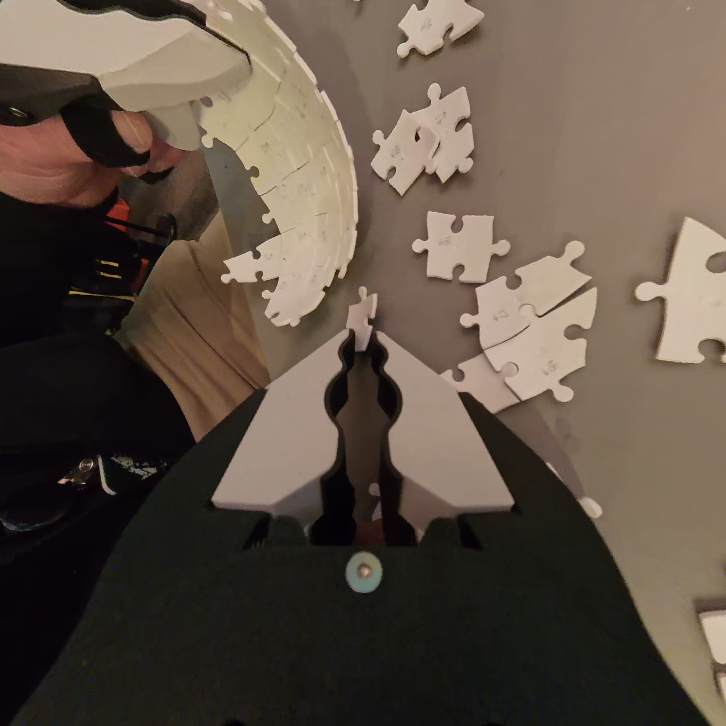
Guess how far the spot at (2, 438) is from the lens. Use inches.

About 7.7in from the camera.

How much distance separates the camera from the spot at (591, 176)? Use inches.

It's roughly 4.1in from the lens.

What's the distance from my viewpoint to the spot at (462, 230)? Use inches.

5.0in or so.

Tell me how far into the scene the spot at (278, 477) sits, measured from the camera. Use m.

Depth: 0.069m.

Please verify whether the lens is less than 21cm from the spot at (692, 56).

Yes.

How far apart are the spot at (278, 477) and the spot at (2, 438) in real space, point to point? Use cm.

Just about 24.7cm.

